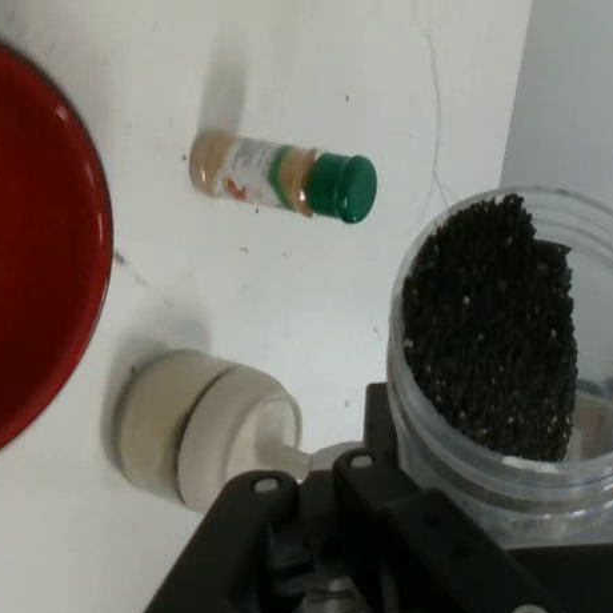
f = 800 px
**Question:** Do you know how wide the green-capped spice bottle is?
**Answer:** Approximately 0.032 m.

**Question:** closer to camera: the red bowl or the green cap?
**Answer:** The red bowl.

**Question:** Can u tell how long the green-capped spice bottle is
**Answer:** Approximately 0.107 m.

**Question:** Could you tell me whether the green cap would fit into a gap 0.079 m wide?
**Answer:** Yes.

